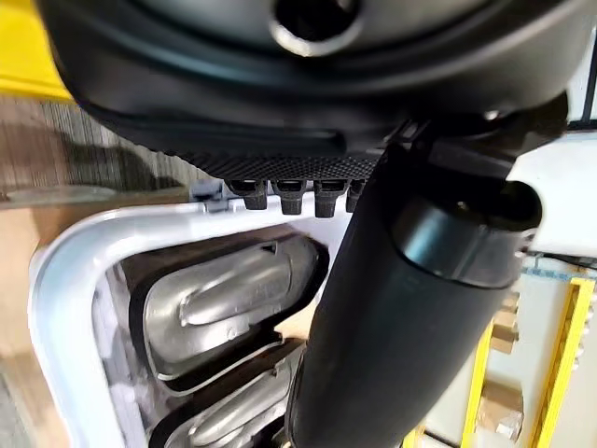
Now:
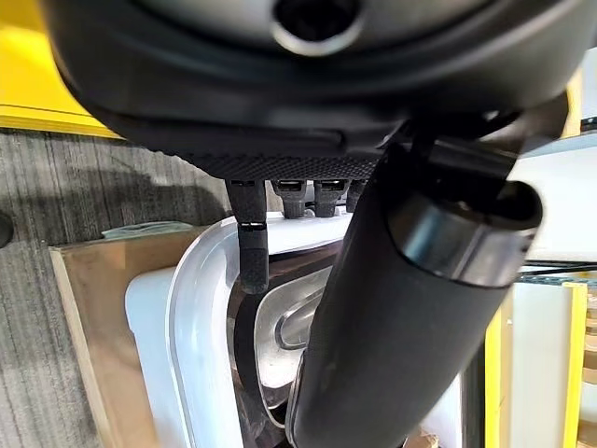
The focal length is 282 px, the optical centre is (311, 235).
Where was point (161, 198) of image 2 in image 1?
[79, 159]
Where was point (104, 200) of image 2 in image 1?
[10, 157]
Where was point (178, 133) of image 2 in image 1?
on the gripper
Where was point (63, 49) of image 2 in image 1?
on the gripper
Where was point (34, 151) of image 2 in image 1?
out of view
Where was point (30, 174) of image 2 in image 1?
out of view
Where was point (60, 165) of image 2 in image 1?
out of view
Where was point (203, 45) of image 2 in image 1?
on the gripper
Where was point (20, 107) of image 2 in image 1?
out of view
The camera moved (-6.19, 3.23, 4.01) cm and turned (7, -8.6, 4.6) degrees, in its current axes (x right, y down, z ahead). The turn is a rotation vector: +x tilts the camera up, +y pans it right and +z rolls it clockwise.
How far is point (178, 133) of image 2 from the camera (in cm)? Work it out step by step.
In image 1: it moves with the camera, so can't triangulate
Depth ≈ 5.9 cm
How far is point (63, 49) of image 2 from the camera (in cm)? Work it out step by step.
In image 1: it moves with the camera, so can't triangulate
Depth ≈ 4.5 cm
